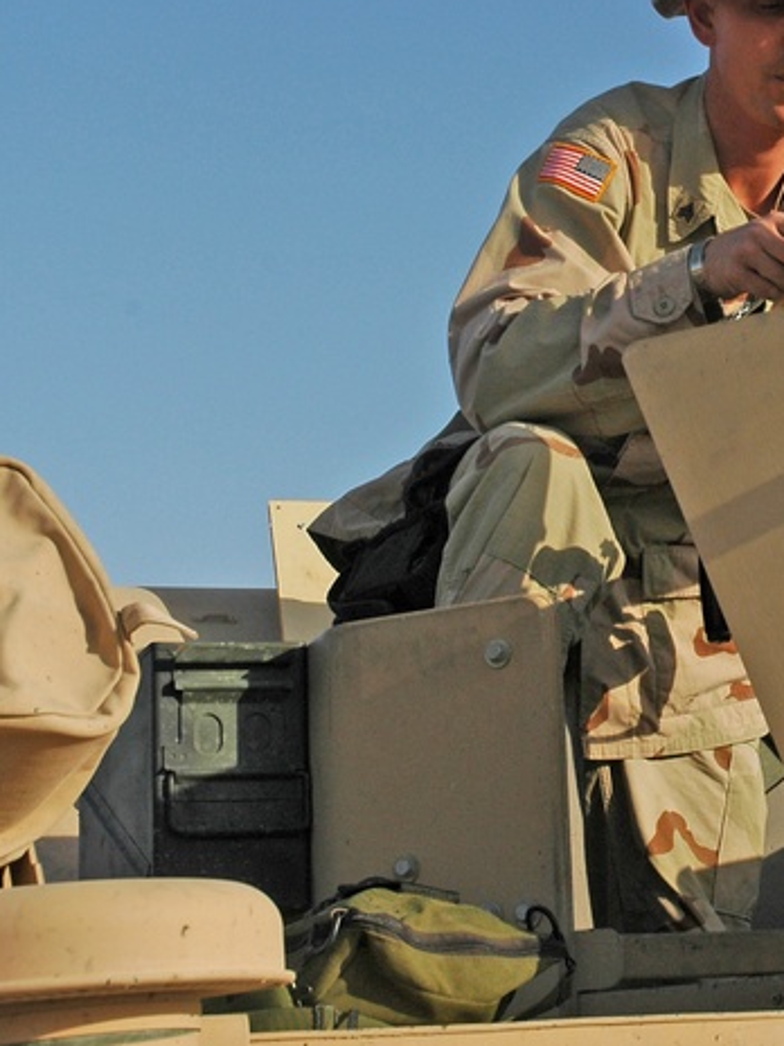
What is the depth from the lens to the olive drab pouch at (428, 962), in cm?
375.8
